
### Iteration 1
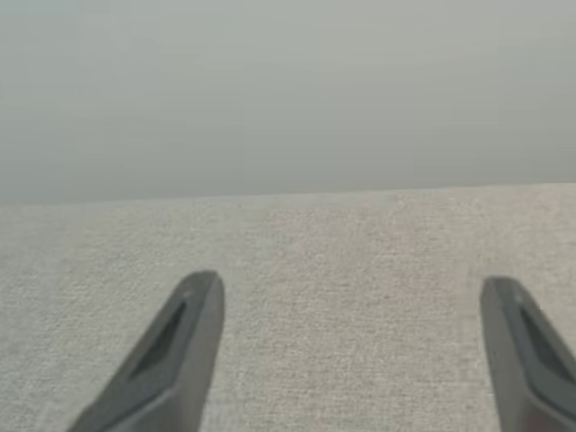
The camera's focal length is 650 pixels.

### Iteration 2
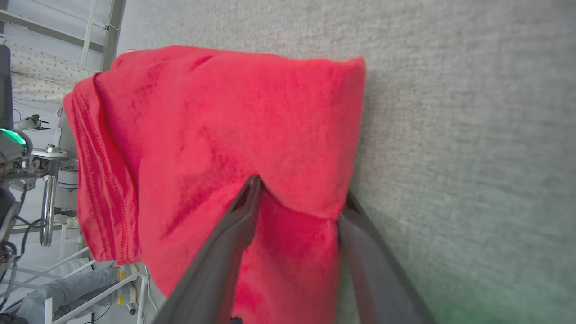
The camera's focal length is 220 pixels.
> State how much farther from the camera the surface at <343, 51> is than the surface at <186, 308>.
Looks like 3.7 cm.
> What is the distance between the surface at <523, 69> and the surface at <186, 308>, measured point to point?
My estimate is 10.5 cm.
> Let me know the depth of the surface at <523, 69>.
The surface at <523, 69> sits about 5.3 cm away.
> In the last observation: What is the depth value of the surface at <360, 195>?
It's 8.7 cm away.
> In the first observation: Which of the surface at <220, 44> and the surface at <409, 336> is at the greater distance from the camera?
It would be the surface at <220, 44>.
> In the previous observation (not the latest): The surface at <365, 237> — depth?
Close to 39.4 cm.
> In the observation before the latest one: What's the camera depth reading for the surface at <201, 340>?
Somewhere near 9.3 cm.
